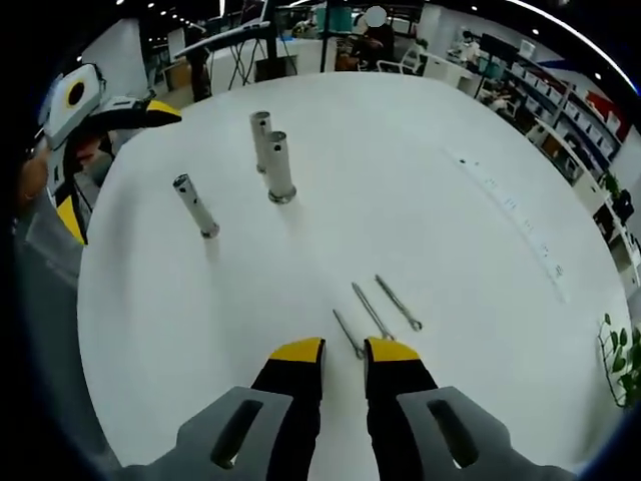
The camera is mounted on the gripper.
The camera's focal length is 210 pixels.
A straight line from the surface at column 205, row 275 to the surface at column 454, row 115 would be 55.5 cm long.
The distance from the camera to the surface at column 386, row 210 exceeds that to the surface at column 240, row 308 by 5.5 cm.
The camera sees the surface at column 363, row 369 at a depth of 12.1 cm.
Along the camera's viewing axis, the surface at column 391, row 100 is 35.9 cm out.
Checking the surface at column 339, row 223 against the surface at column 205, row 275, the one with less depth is the surface at column 205, row 275.
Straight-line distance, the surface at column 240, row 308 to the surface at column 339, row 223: 10.4 cm.
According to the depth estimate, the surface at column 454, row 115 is 37.3 cm from the camera.
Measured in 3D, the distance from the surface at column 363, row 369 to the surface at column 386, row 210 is 13.6 cm.
